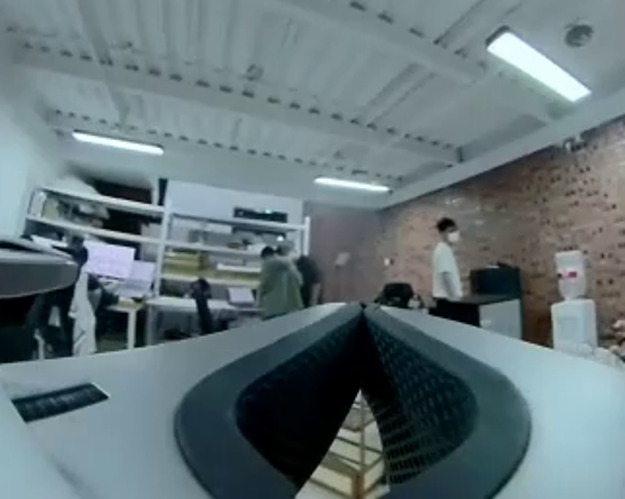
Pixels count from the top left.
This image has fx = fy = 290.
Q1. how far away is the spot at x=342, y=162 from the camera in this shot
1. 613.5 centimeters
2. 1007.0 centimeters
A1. 1

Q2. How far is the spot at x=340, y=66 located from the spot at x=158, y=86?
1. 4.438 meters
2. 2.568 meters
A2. 2

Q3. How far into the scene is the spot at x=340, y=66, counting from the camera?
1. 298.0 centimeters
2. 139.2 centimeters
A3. 1

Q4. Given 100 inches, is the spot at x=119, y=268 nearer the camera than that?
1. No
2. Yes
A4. 1

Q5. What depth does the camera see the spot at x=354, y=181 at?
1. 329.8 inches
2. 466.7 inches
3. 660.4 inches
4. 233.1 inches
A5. 4

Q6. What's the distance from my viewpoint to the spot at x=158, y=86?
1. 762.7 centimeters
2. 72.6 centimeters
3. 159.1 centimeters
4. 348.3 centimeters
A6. 4

